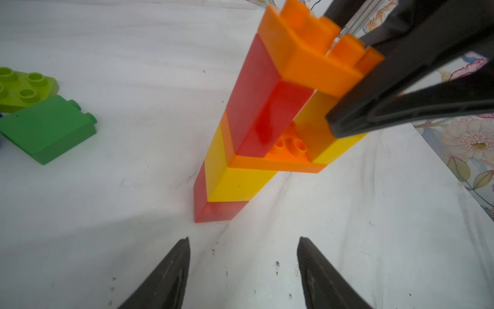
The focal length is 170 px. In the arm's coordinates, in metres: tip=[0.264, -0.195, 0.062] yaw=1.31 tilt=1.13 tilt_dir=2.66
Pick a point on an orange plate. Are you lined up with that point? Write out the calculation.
Orange plate: at (278, 160)
Going straight down, the gripper lands at: (216, 258)
Error right in the image ≈ 0.001 m
Error up in the image ≈ 0.031 m
Image right, in the arm's axes = (cos(yaw), sin(yaw)) = (cos(1.31), sin(1.31)) = (0.258, 0.966)
Image up, in the arm's axes = (-sin(yaw), cos(yaw)) = (-0.966, 0.258)
Move = error right × image right + error up × image up = 0.001 × (0.258, 0.966) + 0.031 × (-0.966, 0.258) = (-0.030, 0.009) m
Target = tip + move = (0.264, -0.195) + (-0.030, 0.009) = (0.234, -0.186) m
Distance to move = √((-0.030)² + 0.009²) = 0.031 m
Lined up (within 0.02 m)? 0.031 ≥ 0.02, so no
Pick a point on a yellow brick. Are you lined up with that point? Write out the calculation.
Yellow brick: at (232, 185)
Going straight down, the gripper lands at: (216, 258)
Error right in the image ≈ -0.014 m, ignoring height (the point only appears right of the landing spot because of the viewpoint)
Error up in the image ≈ 0.027 m
Image right, in the arm's axes = (cos(yaw), sin(yaw)) = (cos(1.31), sin(1.31)) = (0.258, 0.966)
Image up, in the arm's axes = (-sin(yaw), cos(yaw)) = (-0.966, 0.258)
Move = error right × image right + error up × image up = -0.014 × (0.258, 0.966) + 0.027 × (-0.966, 0.258) = (-0.030, -0.007) m
Target = tip + move = (0.264, -0.195) + (-0.030, -0.007) = (0.234, -0.202) m
Distance to move = √((-0.030)² + (-0.007)²) = 0.031 m
Lined up (within 0.02 m)? 0.031 ≥ 0.02, so no
